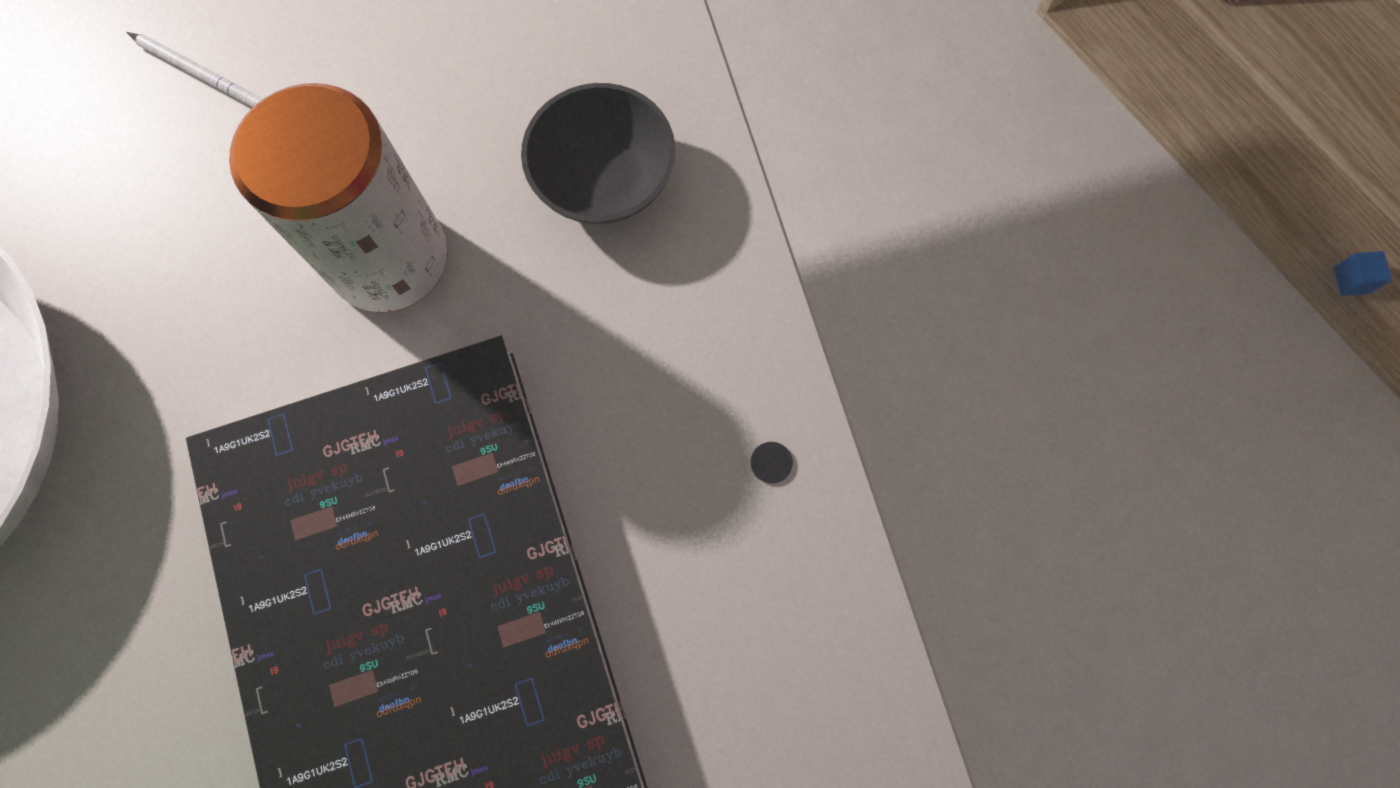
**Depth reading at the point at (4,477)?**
20.1 inches

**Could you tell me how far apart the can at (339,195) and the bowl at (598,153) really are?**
6.8 inches

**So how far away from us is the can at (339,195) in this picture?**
16.7 inches

